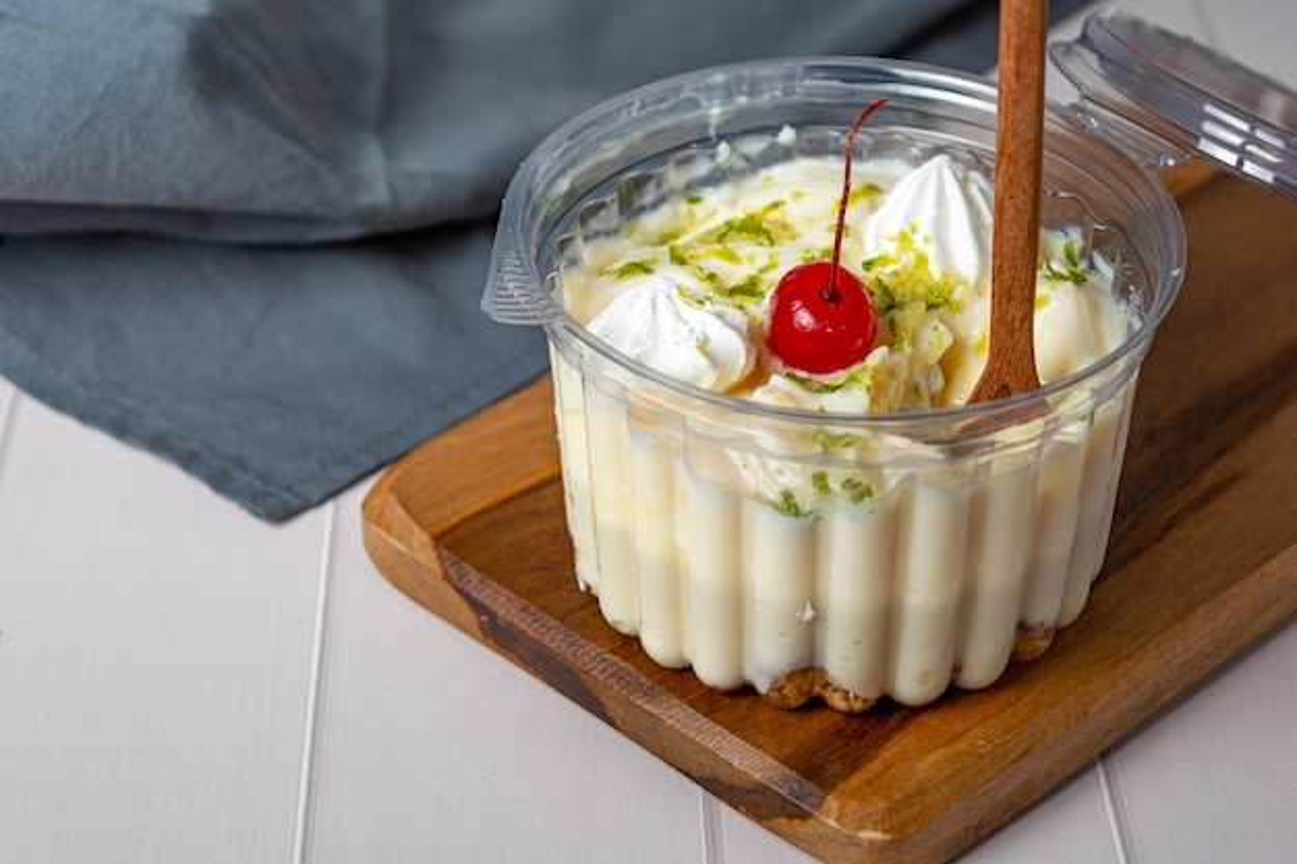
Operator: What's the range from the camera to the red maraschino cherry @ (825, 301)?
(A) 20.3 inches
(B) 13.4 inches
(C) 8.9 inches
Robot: A
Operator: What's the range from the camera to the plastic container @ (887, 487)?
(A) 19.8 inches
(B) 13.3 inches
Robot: A
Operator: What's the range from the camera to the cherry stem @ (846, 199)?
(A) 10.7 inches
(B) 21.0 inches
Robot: B
